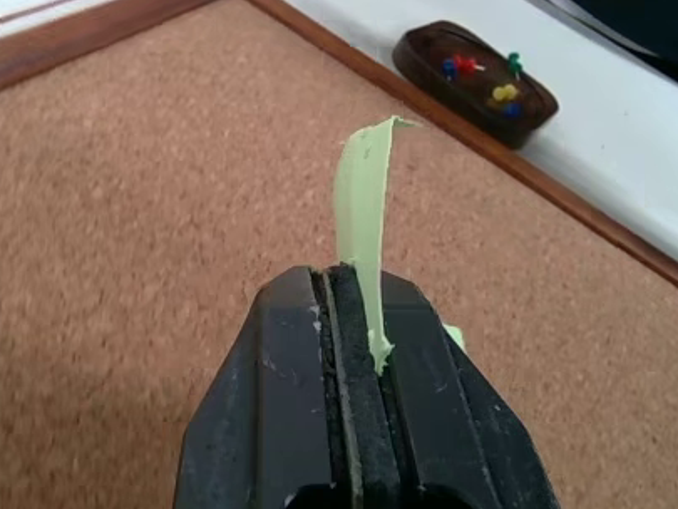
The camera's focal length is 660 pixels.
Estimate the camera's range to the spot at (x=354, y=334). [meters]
Maybe 0.074 meters.
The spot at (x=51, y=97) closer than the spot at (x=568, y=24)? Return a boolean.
True
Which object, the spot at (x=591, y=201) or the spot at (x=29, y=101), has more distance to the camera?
I think the spot at (x=591, y=201).
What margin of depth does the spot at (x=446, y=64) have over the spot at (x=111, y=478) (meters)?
About 0.224 meters.
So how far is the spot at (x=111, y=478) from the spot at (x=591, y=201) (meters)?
The distance is about 0.298 meters.
